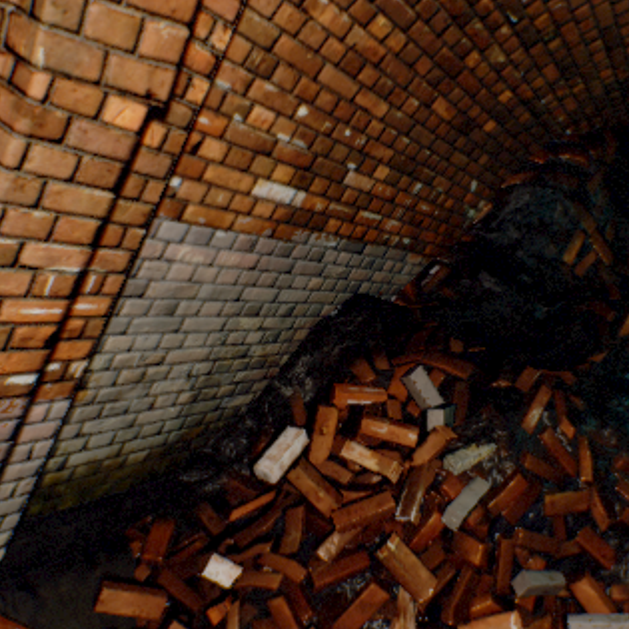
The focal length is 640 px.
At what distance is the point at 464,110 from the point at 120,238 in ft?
7.44

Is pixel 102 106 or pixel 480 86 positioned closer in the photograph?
pixel 102 106

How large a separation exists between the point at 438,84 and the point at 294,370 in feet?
6.14

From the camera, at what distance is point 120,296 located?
104 inches

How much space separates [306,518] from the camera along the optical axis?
10.9 ft

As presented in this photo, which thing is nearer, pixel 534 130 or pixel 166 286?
pixel 166 286

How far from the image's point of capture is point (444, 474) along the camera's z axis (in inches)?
130

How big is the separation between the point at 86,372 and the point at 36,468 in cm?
42

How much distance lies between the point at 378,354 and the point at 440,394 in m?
0.43

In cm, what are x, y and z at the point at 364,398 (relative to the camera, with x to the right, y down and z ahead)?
(30, 48, 362)

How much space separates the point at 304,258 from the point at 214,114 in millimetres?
1210

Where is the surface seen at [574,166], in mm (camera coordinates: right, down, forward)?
(2016, -1137, 4788)

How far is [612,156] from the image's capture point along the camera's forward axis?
491 cm

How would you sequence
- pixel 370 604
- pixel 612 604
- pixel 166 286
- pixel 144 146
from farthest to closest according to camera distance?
pixel 612 604 → pixel 370 604 → pixel 166 286 → pixel 144 146

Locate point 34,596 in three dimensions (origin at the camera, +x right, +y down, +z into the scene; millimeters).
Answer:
(-1248, 1276, 2987)

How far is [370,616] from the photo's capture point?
3012mm

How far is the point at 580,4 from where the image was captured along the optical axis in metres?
3.16

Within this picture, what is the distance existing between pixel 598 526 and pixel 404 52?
272cm

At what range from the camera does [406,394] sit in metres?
3.71

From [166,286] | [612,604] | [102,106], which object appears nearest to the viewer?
[102,106]

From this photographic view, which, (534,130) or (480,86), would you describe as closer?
(480,86)

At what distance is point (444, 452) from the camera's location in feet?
11.4

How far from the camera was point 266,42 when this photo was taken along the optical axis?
7.72ft
